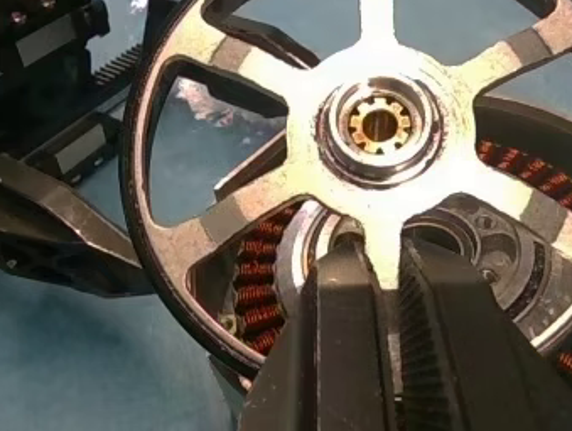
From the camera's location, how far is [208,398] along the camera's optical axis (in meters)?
0.158

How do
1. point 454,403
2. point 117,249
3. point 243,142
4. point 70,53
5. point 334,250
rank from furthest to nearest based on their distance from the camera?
point 243,142 > point 70,53 > point 117,249 > point 334,250 > point 454,403

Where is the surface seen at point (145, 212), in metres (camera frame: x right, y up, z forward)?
(-0.021, 0.000, 0.102)

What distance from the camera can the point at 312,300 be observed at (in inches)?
3.15

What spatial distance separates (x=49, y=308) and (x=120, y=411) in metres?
0.040

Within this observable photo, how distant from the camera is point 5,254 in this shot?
0.458 feet

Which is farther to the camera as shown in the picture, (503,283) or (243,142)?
(243,142)

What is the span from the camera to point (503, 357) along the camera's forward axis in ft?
0.229

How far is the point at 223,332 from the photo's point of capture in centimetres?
9.6

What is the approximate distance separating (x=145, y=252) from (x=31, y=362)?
0.295ft

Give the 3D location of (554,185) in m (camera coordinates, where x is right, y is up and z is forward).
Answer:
(0.045, 0.005, 0.110)

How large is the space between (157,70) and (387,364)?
5.7 cm

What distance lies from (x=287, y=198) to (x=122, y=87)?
0.115 meters

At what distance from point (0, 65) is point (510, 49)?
0.117 metres

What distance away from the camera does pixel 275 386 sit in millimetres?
69

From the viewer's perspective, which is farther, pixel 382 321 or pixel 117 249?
pixel 117 249

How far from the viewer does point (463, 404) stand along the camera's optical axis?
0.213ft

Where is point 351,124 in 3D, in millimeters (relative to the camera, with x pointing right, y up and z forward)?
(10, 14, 100)

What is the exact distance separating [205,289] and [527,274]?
0.049 metres

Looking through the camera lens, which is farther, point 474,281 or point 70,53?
point 70,53

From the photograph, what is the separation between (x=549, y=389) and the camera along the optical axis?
0.067m

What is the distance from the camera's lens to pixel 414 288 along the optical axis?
0.276 ft

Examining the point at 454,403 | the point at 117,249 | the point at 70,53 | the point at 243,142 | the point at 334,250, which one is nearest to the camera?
the point at 454,403
